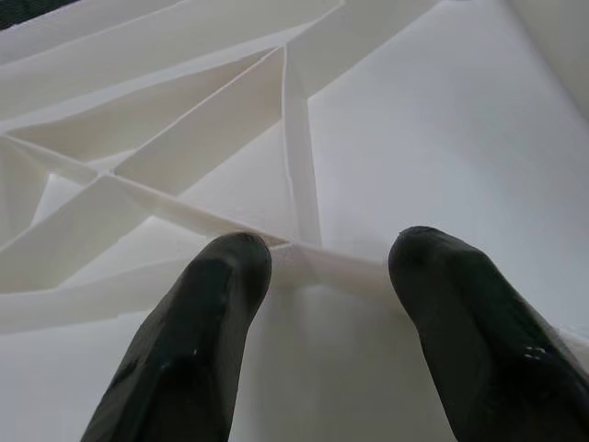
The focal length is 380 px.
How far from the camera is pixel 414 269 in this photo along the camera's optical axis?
0.086 metres

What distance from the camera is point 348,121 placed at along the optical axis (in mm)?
153

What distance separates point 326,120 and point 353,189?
0.132 feet

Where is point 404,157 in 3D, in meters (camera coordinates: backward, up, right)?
(-0.138, 0.024, 0.039)

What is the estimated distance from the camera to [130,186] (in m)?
0.146

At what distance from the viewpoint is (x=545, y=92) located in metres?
0.136

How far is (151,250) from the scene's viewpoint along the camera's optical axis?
0.148m

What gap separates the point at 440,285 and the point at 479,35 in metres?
0.131

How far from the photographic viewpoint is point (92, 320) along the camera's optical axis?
14.1cm

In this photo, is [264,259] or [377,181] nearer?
[264,259]

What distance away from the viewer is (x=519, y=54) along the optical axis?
0.479 feet

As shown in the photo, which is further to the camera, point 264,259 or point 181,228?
point 181,228

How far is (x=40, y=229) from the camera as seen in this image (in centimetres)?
14.3

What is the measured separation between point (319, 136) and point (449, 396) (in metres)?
0.110

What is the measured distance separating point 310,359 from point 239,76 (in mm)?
111

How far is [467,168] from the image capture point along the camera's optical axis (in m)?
0.129

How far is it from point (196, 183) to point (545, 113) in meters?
0.136

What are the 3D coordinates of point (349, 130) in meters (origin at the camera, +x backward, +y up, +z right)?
(-0.151, 0.037, 0.020)

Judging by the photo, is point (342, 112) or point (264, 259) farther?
point (342, 112)

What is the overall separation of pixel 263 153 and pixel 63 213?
0.081 meters

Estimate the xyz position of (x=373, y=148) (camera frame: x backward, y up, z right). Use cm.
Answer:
(-14.3, 2.8, 2.9)
